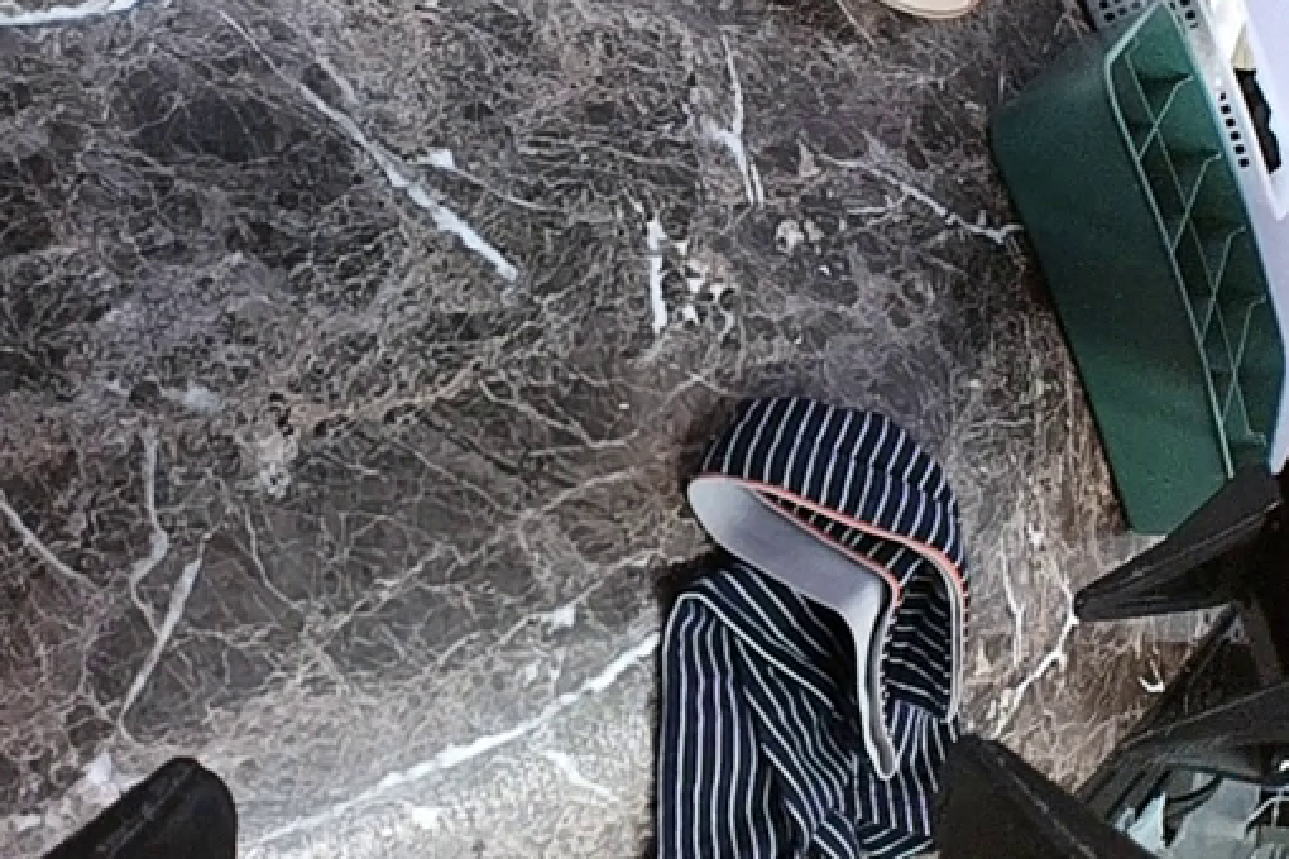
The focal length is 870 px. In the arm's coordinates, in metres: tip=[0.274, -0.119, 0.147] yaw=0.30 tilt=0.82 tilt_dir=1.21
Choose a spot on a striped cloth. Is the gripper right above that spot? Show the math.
Striped cloth: pixel (772, 784)
Going straight down, the gripper lands at: (291, 657)
Gap right in the image ≈ 0.156 m
Gap up in the image ≈ -0.058 m
Image right, in the arm's axes = (cos(yaw), sin(yaw)) = (cos(0.30), sin(0.30)) = (0.955, 0.296)
Image up, in the arm's axes = (-sin(yaw), cos(yaw)) = (-0.296, 0.955)
Move = gap right × image right + gap up × image up = 0.156 × (0.955, 0.296) + (-0.058) × (-0.296, 0.955) = (0.166, -0.009) m
Target = tip + move = (0.274, -0.119) + (0.166, -0.009) = (0.440, -0.128) m
Distance to move = √(0.166² + (-0.009)²) = 0.166 m
Lined up (within 0.02 m)? 0.166 ≥ 0.02, so no
